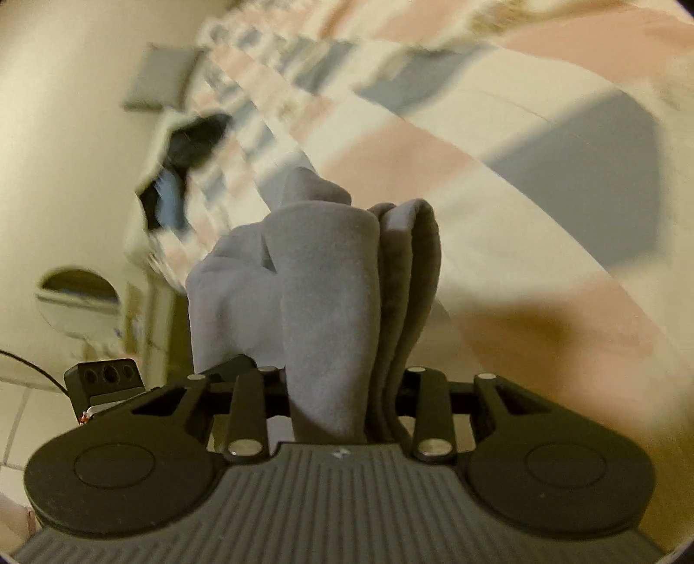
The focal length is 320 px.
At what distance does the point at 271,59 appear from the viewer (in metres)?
0.824

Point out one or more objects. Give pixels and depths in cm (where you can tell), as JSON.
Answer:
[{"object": "dark garment", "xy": [186, 148], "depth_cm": 91.3}, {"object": "round mirror", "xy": [77, 300]}, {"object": "bed", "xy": [520, 173], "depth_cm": 21.6}]

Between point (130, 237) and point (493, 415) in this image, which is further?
point (130, 237)

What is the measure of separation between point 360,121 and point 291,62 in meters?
0.462

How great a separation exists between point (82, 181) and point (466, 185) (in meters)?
1.907

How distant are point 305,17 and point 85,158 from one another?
1.456 metres

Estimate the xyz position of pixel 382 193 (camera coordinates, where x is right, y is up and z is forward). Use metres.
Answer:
(0.047, 0.087, 0.342)

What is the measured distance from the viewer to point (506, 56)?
232mm

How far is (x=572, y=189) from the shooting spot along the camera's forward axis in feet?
0.594

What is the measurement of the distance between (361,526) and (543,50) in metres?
0.343

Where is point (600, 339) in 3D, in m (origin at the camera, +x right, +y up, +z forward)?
(0.173, -0.044, 0.159)

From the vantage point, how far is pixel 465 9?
277 millimetres

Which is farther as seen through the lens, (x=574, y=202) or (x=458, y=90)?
(x=458, y=90)

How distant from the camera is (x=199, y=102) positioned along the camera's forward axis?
1292 mm

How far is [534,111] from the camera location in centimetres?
20.6

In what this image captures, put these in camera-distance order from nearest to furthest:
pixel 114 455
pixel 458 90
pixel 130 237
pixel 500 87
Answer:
pixel 114 455
pixel 500 87
pixel 458 90
pixel 130 237

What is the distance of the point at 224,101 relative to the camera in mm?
1040

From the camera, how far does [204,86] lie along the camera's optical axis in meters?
1.319
